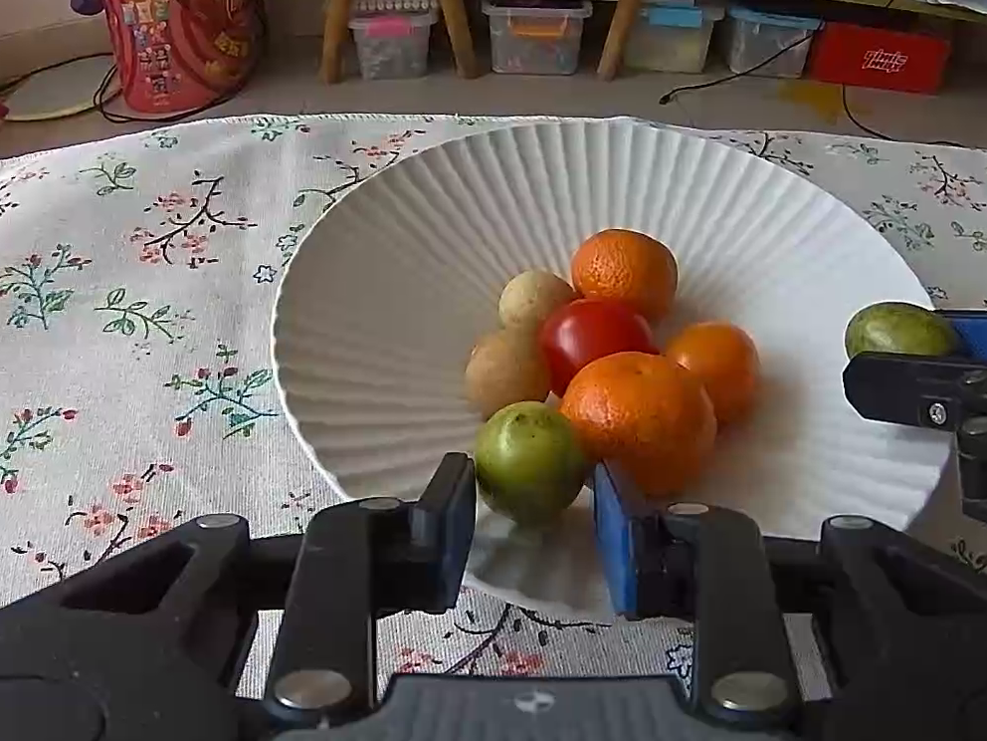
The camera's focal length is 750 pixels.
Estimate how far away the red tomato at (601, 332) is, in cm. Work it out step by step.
Actual span ≈ 3.1 cm
Edges: (545, 357), (641, 316)
Span in pixels = √((641 − 545)² + (357 − 316)²) = 104 px
Distance = focal length × actual span ÷ span in pixels = 750 × 3.1 ÷ 104 = 22.4 cm
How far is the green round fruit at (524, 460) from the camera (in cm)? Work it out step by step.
Actual span ≈ 2.5 cm
Edges: (486, 422), (569, 505)
Span in pixels = √((569 − 486)² + (505 − 422)²) = 117 px
Distance = focal length × actual span ÷ span in pixels = 750 × 2.5 ÷ 117 = 16.0 cm
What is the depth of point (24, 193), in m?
0.286
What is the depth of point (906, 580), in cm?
8.3
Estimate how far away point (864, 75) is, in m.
1.199
